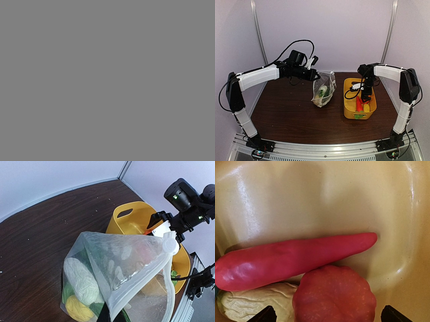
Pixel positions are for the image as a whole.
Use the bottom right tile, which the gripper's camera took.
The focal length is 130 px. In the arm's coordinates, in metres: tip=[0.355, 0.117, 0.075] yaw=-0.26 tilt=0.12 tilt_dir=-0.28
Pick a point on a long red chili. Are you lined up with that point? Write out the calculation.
Long red chili: at (294, 257)
Where the gripper would land: (328, 316)
Error right in the image: about -0.024 m
Error up in the image: about 0.038 m
Image right, in the arm's axes = (cos(yaw), sin(yaw)) = (cos(-0.26), sin(-0.26)) = (0.966, -0.257)
Image up, in the arm's axes = (-sin(yaw), cos(yaw)) = (0.257, 0.966)
Move = error right * image right + error up * image up = -0.024 * (0.966, -0.257) + 0.038 * (0.257, 0.966) = (-0.013, 0.043) m
Goal = tip + move = (0.355, 0.117) + (-0.013, 0.043) = (0.342, 0.160) m
Length of the move = sqrt((-0.013)^2 + 0.043^2) = 0.045 m
Lined up (within 0.02 m)? 0.045 >= 0.02, so no
